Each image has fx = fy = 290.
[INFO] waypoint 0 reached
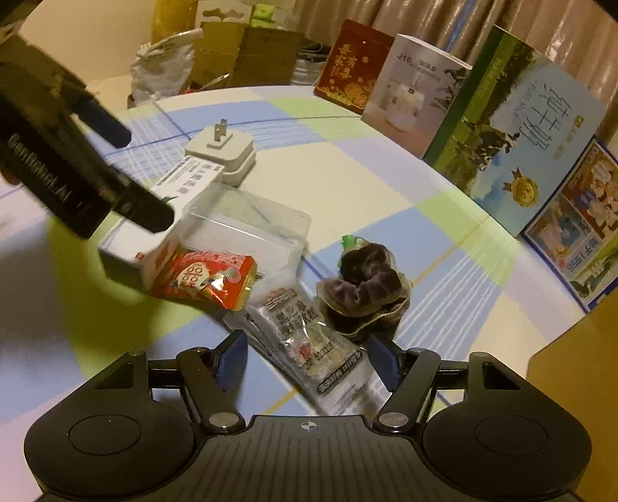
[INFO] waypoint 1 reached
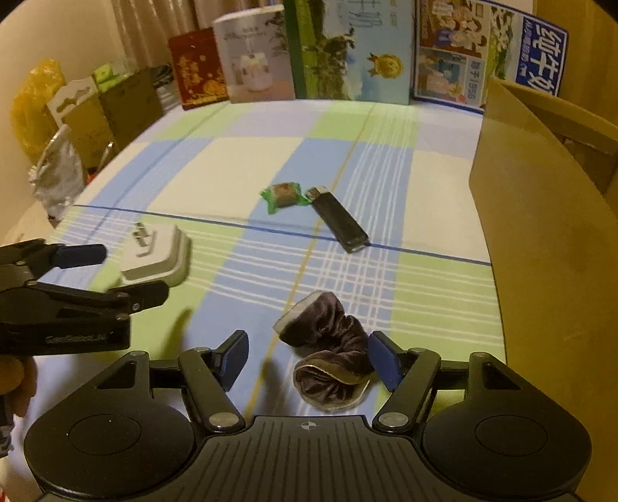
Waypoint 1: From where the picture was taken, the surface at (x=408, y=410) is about 0.061 metres away.
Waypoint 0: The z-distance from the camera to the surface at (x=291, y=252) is 0.205 metres.
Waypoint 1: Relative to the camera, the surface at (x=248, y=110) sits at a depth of 0.464 metres.
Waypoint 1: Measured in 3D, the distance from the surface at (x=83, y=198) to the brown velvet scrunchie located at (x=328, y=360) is 0.477 metres.
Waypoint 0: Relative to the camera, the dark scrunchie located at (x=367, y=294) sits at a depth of 0.166 metres.
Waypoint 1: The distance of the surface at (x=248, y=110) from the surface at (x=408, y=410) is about 0.532 metres.
